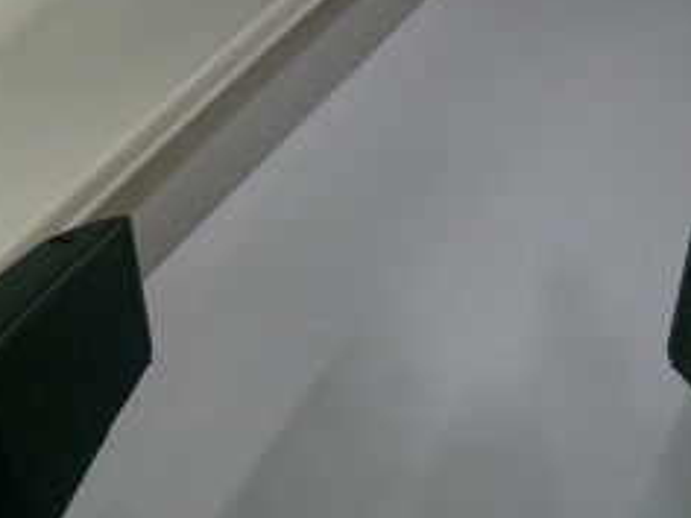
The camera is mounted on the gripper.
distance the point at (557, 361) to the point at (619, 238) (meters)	0.035
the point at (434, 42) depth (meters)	0.188
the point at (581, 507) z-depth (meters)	0.115
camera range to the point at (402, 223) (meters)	0.156
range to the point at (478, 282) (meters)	0.144
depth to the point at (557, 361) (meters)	0.130
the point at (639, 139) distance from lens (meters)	0.158
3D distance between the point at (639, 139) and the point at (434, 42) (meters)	0.066
